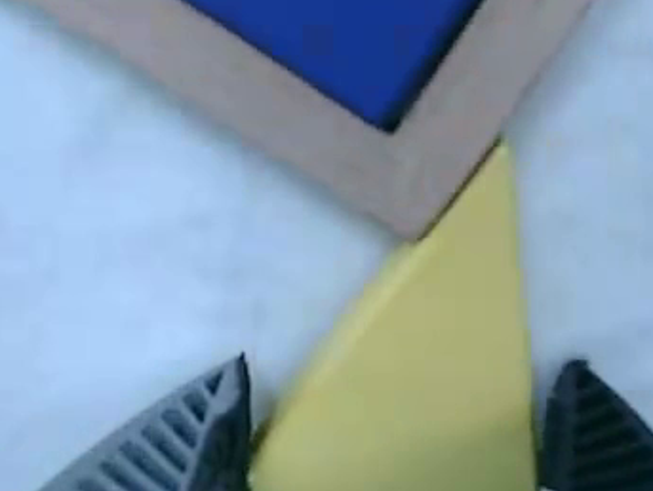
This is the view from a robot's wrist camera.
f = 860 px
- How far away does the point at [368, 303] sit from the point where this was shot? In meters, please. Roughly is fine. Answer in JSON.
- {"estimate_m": 0.11}
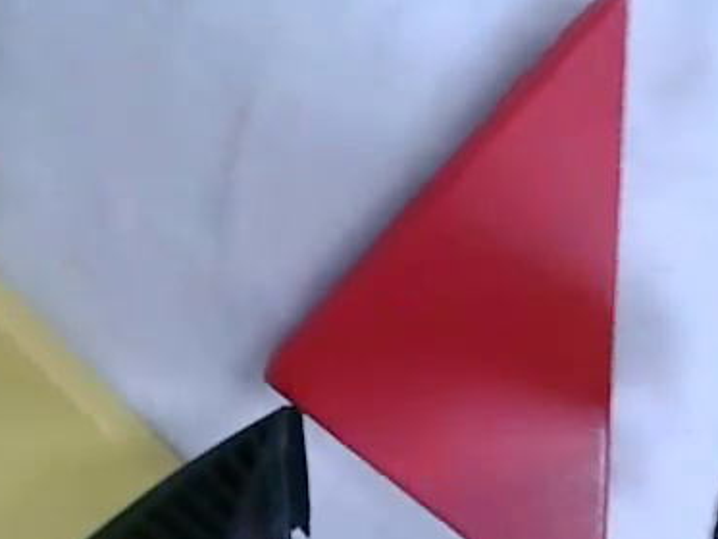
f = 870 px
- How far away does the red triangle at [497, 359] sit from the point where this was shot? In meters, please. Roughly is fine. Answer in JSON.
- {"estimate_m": 0.12}
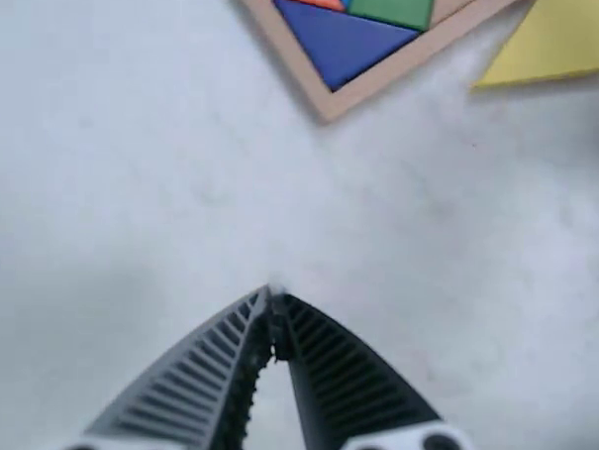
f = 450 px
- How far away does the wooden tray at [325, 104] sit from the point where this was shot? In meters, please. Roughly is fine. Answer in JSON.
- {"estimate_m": 0.20}
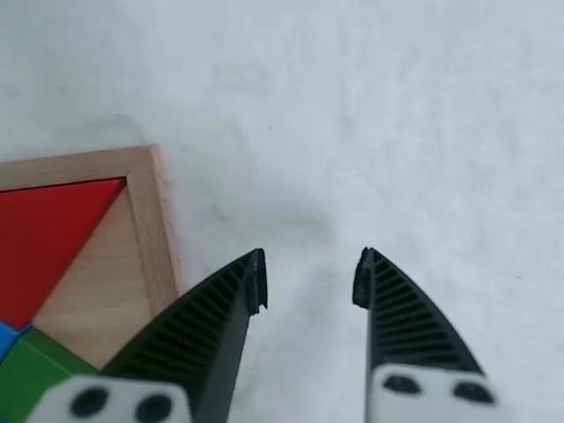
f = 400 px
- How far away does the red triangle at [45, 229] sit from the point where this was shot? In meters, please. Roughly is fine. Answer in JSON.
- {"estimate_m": 0.14}
